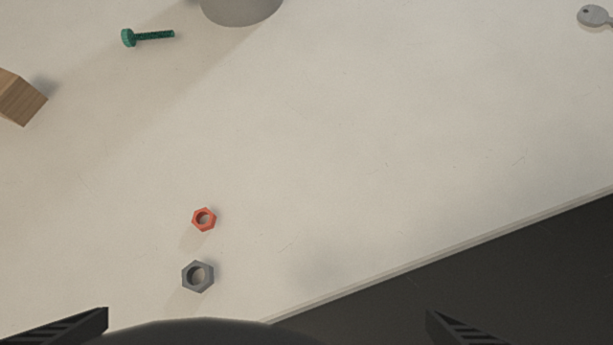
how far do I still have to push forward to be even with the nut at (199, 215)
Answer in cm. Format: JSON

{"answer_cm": 11.9}

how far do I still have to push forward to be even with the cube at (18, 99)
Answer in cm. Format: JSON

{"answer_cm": 16.0}

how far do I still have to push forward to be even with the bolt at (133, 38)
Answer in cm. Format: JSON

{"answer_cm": 19.0}

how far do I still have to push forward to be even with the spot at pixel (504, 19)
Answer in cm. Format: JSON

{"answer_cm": 17.0}

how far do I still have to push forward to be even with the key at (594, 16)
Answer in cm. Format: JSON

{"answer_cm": 15.8}

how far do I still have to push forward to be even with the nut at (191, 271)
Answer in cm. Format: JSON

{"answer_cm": 10.3}

